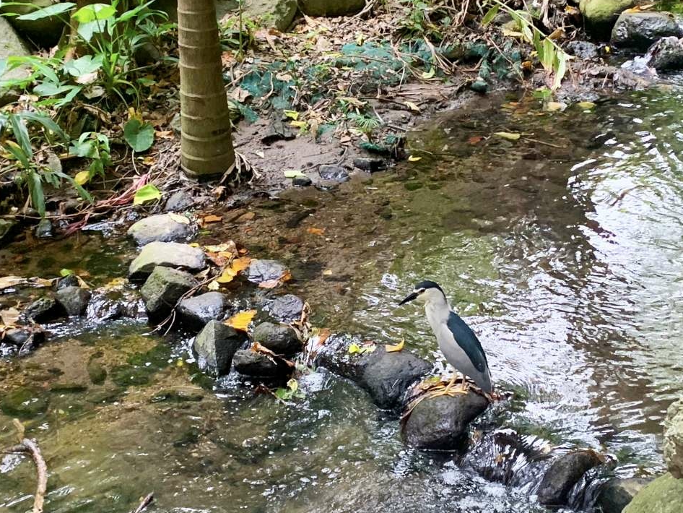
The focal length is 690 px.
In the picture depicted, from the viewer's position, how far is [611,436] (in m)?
3.29

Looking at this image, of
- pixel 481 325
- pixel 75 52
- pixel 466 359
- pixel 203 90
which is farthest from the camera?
pixel 75 52

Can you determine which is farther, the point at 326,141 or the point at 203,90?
the point at 326,141

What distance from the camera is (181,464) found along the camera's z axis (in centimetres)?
342

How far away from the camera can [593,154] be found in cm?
636

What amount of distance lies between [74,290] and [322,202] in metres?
2.18

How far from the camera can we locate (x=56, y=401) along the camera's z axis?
3.83 meters

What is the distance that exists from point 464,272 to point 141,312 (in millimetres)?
2195

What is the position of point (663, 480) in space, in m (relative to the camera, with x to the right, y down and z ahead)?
(1.07, 0.74, 2.30)

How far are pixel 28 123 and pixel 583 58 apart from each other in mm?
6655

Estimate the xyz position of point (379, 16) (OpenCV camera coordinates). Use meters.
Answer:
(0.50, -3.18, 9.09)

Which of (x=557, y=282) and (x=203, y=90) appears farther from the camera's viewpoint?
(x=203, y=90)

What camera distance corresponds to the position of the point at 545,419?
3437 millimetres

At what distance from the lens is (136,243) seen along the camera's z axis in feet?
17.6

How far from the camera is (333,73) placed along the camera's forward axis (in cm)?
752

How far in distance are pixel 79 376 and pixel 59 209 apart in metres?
2.19

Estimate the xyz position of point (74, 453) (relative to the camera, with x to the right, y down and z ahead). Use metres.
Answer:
(-1.35, 0.99, 3.46)

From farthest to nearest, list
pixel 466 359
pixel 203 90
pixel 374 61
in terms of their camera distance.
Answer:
pixel 374 61 > pixel 203 90 > pixel 466 359

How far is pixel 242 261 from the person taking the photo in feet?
16.2

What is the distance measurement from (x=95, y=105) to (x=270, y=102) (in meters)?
1.71

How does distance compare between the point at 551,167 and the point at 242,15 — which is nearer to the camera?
the point at 551,167

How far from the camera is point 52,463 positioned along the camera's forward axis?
3.40 meters

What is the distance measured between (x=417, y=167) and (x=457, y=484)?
3.68 meters
